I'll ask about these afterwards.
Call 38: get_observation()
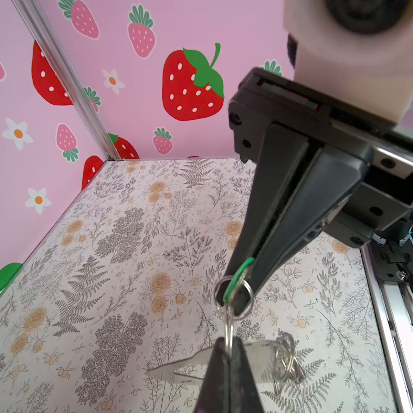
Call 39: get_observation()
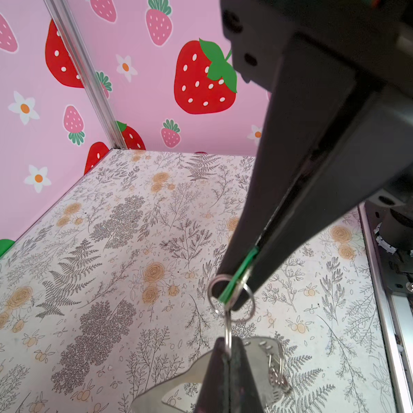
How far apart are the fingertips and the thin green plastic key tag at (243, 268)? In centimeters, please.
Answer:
3.8
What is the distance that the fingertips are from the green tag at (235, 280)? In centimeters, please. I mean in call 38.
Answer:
2.6
